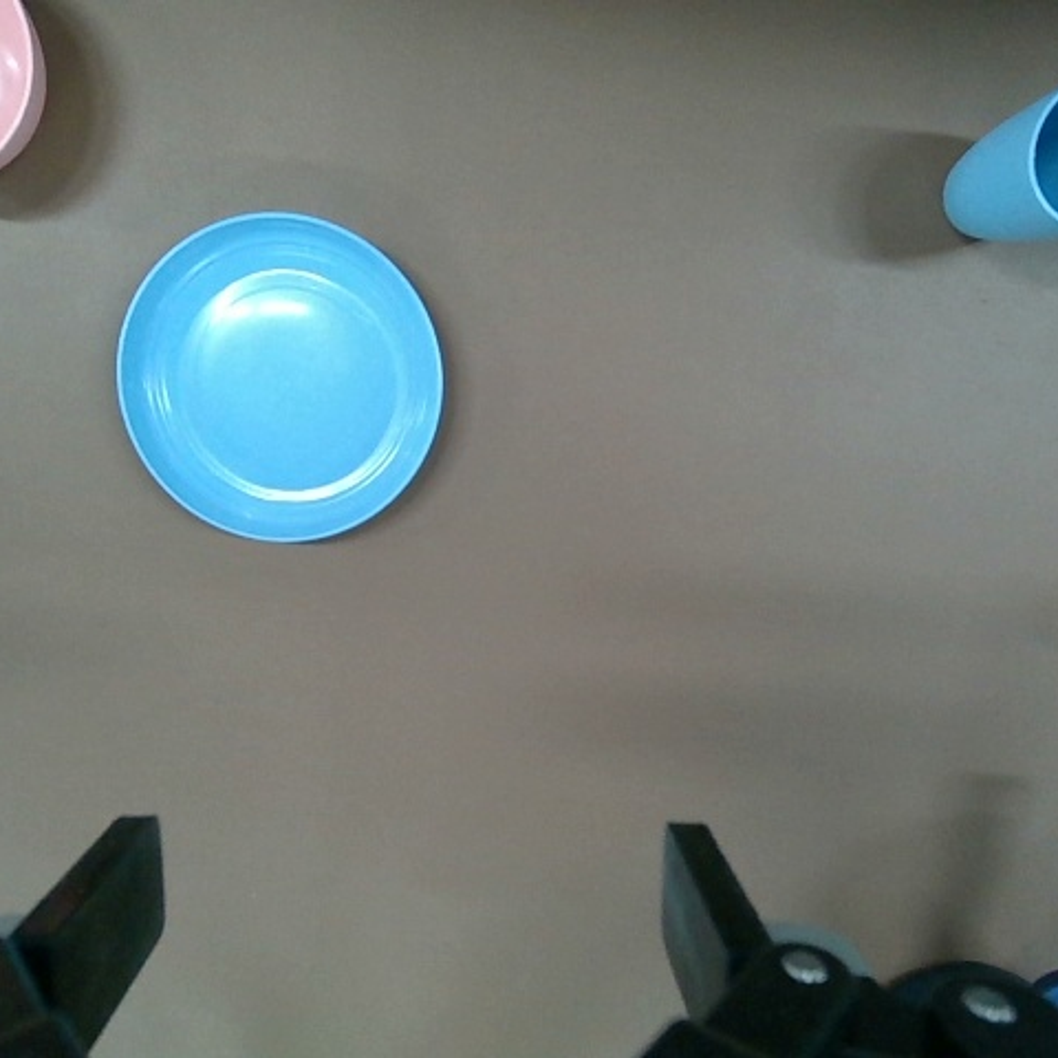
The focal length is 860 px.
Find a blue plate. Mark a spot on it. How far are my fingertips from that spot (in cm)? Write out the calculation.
Where the fingertips would meet: pixel (421, 843), depth: about 16.4 cm
Blue plate: pixel (281, 373), depth: about 53.8 cm
Ahead = object depth - fingertip depth = 53.8 - 16.4 = 37.4 cm
Right of the fingertips: about -11.3 cm
Down from the fingertips: about -16.0 cm
Straight-line distance = sqrt(ahead^2 + right^2 + down^2) = sqrt(37.4^2 + (-11.3)^2 + (-16.0)^2) = 42.2 cm
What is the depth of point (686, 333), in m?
0.538
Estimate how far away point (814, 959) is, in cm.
10.4
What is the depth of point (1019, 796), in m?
0.599
